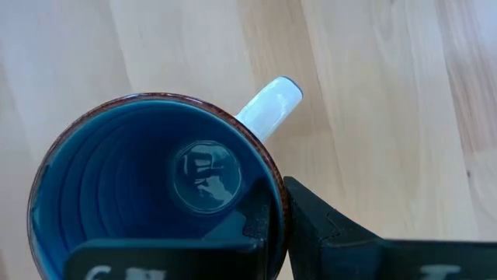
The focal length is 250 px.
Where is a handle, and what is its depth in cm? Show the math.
Location: (268, 105)
Opposite edges: (258, 93), (285, 118)
Apparent span = √((285 − 258)² + (118 − 93)²) = 37 px
Real span ≈ 1.6 cm
Distance from the camera = focal length × real span / apparent span = 250 × 1.6 / 37 = 10.8 cm
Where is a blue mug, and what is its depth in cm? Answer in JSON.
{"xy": [156, 187], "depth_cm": 14.4}
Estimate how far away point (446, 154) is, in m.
0.19
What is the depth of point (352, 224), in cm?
6.6
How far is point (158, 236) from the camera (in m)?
0.13
